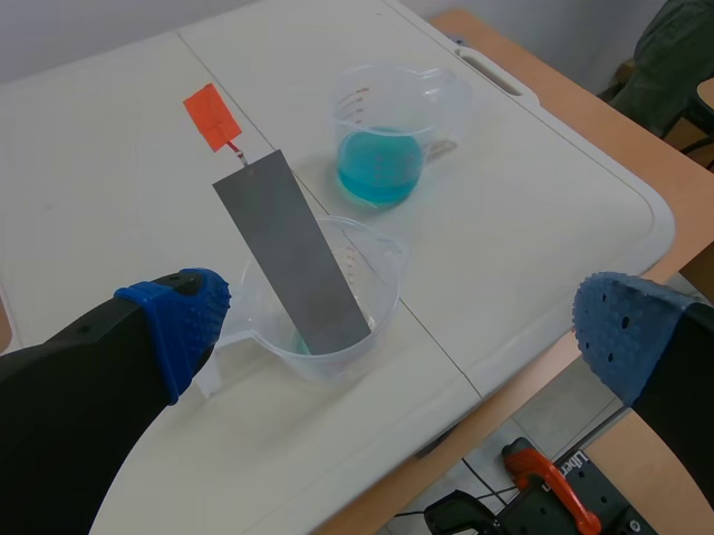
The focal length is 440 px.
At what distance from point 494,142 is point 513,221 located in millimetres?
102

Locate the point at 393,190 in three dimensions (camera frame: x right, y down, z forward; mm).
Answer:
(29, -76, 386)

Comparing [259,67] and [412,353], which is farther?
[259,67]

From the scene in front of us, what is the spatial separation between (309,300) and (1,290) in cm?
24.6

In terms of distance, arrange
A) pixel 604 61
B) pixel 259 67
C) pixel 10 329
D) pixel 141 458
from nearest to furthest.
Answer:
pixel 141 458
pixel 10 329
pixel 259 67
pixel 604 61

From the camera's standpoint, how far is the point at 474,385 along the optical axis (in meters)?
0.31

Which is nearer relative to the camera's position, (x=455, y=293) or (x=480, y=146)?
(x=455, y=293)

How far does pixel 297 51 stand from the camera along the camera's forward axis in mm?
511

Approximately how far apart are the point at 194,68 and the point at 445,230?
1.114ft

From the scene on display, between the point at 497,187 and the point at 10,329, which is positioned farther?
the point at 497,187

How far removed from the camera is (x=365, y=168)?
0.37 metres

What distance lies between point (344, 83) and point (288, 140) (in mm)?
86

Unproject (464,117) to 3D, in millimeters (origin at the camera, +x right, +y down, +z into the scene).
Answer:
(109, -166, 456)

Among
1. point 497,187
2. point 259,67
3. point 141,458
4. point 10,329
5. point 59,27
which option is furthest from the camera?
point 59,27

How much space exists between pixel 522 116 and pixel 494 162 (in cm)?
8.3

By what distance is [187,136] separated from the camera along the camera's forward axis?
43.3cm

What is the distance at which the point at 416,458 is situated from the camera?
0.31 meters

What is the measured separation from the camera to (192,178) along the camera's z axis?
1.328 ft

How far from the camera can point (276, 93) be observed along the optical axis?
47.2 centimetres

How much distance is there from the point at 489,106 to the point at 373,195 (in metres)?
0.19

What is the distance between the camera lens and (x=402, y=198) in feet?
1.31

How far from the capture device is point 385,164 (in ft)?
1.19

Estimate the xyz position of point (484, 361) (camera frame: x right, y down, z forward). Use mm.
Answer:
(91, 63, 321)
